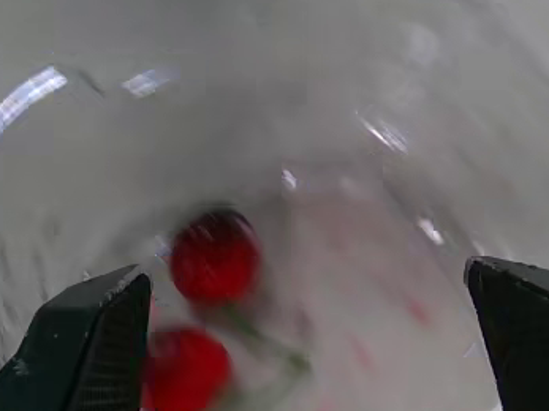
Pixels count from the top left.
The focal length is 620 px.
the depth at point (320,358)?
20.4 cm
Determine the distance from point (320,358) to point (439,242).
5.8 cm
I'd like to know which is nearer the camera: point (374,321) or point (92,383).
point (92,383)
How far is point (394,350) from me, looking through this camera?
20.4 cm
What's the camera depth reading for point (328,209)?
22.4 cm
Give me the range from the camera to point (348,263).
21.6 cm
